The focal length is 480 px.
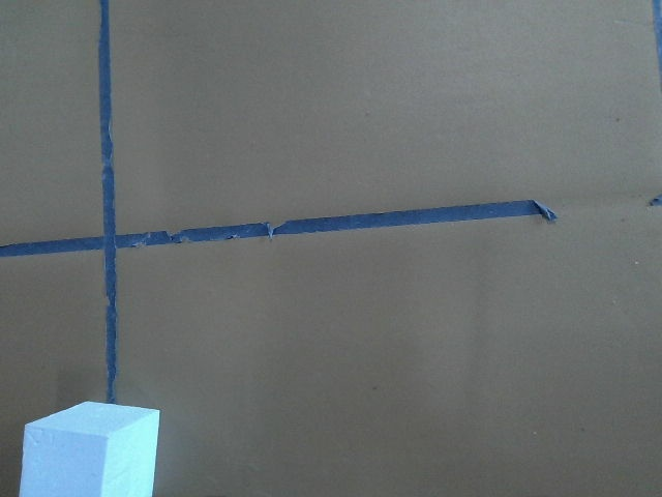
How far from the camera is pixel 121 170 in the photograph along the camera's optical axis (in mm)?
365

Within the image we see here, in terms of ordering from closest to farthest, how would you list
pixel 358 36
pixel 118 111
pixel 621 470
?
pixel 621 470 → pixel 358 36 → pixel 118 111

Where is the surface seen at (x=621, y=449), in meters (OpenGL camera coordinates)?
(0.178, -0.125, -0.293)

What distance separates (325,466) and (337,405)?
0.137ft

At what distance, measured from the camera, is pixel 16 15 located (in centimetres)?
39.1

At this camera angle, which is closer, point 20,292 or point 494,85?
point 494,85

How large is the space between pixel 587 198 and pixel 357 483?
239mm

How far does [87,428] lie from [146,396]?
0.06m

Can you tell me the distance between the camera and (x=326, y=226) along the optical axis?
1.097 ft

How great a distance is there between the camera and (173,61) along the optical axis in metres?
0.36

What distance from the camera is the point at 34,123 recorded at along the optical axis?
1.252 ft

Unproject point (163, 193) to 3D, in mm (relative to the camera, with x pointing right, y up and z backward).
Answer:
(-126, 40, -358)

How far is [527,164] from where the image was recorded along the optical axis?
12.38 inches

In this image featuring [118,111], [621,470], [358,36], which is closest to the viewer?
[621,470]

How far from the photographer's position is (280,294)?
337 millimetres

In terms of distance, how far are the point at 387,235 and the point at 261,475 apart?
0.614ft

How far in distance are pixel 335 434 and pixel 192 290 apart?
143 millimetres

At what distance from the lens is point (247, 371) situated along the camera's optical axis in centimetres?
33.8

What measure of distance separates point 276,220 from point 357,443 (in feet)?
0.53

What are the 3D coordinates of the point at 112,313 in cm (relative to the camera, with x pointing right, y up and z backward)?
(-16.5, -5.0, -35.9)

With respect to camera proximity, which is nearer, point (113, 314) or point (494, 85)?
point (494, 85)

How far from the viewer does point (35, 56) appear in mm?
385

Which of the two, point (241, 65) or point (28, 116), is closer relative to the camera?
point (241, 65)
